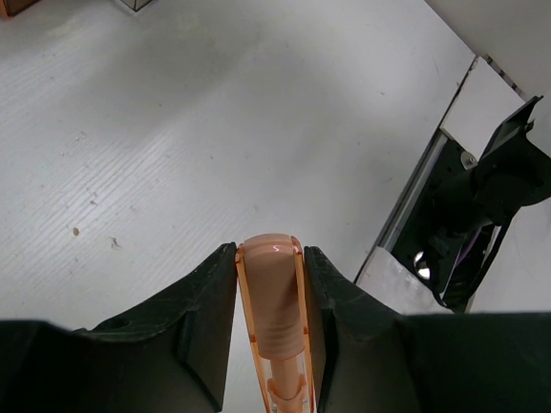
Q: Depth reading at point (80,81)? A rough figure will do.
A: 307 mm
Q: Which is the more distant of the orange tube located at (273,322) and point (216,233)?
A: Point (216,233)
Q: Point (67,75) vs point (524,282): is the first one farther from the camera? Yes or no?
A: No
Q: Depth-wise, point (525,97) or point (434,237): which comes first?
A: Point (434,237)
